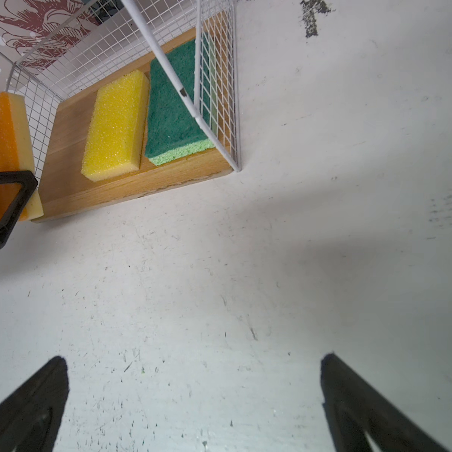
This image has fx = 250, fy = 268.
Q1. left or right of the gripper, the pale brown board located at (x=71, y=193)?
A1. left

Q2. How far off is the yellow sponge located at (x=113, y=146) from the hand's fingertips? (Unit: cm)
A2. about 23 centimeters

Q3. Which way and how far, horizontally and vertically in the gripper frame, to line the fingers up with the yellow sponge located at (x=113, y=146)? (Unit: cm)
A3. left: 8 centimeters / up: 3 centimeters

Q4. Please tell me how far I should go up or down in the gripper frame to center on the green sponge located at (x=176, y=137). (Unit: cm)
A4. up: 5 centimeters

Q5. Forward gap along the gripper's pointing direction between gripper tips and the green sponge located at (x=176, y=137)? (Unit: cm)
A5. about 17 centimeters

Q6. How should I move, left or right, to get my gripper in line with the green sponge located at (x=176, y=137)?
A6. left

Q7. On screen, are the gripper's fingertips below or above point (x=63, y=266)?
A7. below

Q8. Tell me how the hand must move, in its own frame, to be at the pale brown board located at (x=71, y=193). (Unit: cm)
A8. left: 15 centimeters / down: 3 centimeters / forward: 24 centimeters

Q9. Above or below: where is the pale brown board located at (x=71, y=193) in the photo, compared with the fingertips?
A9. above

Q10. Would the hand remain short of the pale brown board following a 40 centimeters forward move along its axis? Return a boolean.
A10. false

